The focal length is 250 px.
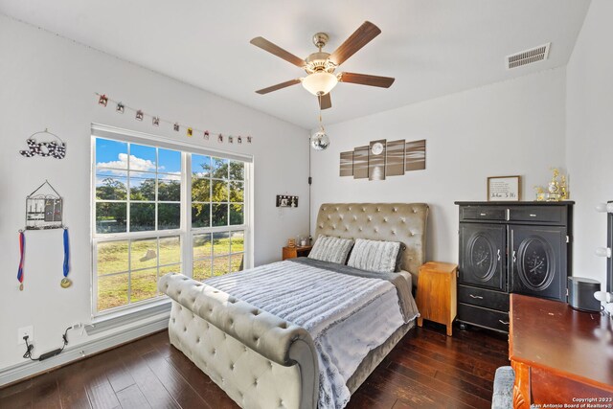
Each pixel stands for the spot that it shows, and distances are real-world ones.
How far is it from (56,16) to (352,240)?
11.9 feet

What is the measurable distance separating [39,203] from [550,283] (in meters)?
4.48

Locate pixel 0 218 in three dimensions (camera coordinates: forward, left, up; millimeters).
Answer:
(1895, 2320, -109)

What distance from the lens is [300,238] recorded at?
4.25 meters

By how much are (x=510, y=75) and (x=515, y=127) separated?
0.56 metres

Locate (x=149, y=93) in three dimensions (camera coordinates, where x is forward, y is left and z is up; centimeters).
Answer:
(264, 165, 117)

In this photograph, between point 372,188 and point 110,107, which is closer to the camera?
point 110,107

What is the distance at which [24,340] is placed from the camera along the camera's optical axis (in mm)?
1972

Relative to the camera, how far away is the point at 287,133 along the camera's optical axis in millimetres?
4172

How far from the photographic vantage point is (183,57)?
2.40m

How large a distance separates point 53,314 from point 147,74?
2.39m

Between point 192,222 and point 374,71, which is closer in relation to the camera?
point 374,71

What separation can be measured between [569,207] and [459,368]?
1.75 meters

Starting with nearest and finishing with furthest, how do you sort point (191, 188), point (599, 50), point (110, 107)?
point (599, 50)
point (110, 107)
point (191, 188)

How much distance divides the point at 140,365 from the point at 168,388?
0.48 metres

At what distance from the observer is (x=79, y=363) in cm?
218

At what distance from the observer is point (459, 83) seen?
286cm

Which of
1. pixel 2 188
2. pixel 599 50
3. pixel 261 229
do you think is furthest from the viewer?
pixel 261 229

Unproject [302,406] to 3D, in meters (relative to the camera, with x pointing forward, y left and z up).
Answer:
(1.35, 0.02, -1.09)

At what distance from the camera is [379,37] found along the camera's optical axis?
2049mm

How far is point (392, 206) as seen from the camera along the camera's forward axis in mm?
3451

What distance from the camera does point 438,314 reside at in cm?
274
